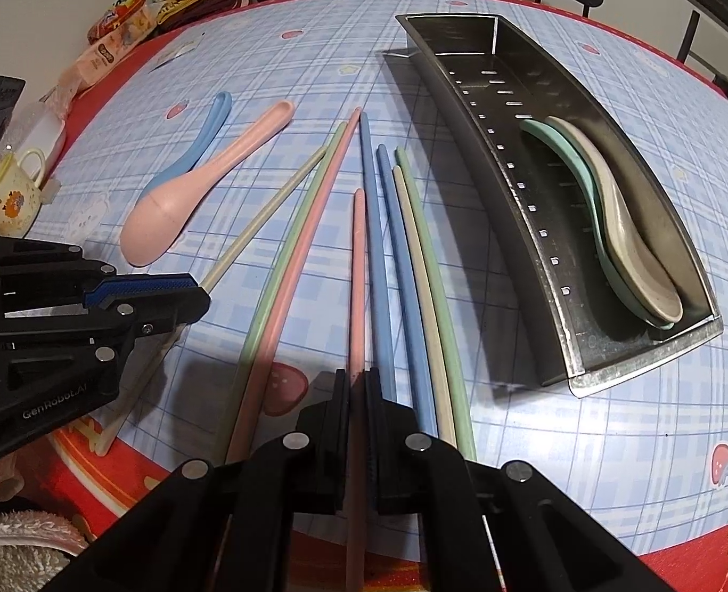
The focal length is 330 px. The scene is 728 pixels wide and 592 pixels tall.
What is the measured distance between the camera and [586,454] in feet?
0.342

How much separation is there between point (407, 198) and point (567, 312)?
0.100m

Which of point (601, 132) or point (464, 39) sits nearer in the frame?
point (601, 132)

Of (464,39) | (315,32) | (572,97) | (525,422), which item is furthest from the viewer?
(315,32)

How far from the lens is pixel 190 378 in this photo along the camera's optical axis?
0.141 m

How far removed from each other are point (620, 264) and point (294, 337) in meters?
0.150

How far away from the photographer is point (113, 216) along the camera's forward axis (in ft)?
0.654

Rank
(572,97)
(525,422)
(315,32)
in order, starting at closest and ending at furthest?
(525,422), (572,97), (315,32)

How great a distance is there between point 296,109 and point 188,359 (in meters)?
0.186

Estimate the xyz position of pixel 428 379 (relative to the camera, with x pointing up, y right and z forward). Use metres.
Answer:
(-0.033, 0.026, 0.126)

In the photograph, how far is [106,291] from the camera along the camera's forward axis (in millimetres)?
112

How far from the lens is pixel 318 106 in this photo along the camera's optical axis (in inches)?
8.21

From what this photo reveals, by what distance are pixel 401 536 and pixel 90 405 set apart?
12.4cm

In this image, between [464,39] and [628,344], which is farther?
[464,39]

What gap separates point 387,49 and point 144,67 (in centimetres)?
43.9

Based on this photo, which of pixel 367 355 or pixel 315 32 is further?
pixel 315 32

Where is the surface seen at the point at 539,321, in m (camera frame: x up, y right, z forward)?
(-0.010, 0.067, 0.112)

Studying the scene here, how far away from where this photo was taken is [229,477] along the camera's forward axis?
71 millimetres

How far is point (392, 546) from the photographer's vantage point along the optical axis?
0.335 feet

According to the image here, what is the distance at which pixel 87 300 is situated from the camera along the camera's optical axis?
105 millimetres

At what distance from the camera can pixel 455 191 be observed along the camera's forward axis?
0.163 metres

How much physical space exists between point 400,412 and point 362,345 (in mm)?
44

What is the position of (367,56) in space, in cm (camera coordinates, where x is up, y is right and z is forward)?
(21.4, 0.4, 23.6)
